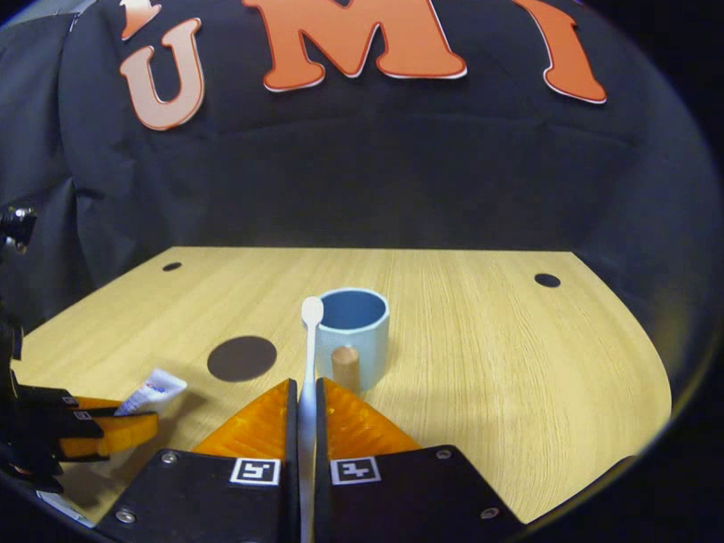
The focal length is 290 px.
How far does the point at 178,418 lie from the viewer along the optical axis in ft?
0.76

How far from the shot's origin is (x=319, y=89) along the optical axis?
0.41 m

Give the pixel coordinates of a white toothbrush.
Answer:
(310, 351)

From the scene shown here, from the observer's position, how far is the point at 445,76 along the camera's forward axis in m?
0.36

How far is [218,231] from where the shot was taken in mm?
671

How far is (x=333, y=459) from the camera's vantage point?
0.07 meters

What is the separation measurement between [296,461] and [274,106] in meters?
0.58

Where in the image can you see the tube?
(155, 392)

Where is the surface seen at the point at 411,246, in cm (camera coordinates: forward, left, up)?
(60.7, -10.8, 5.9)

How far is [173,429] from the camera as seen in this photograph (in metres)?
0.21

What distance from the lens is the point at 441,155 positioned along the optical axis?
0.47m

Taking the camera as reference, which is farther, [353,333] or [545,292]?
[545,292]

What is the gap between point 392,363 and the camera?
1.078ft

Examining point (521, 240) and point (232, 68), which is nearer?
point (232, 68)

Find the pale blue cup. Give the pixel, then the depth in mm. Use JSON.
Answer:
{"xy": [357, 332], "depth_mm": 243}

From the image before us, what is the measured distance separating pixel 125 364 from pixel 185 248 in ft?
1.71

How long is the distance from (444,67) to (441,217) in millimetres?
326

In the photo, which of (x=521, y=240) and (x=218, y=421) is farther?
(x=521, y=240)

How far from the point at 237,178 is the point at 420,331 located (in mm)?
515

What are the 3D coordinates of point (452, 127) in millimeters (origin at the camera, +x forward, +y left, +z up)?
(425, -173, 277)
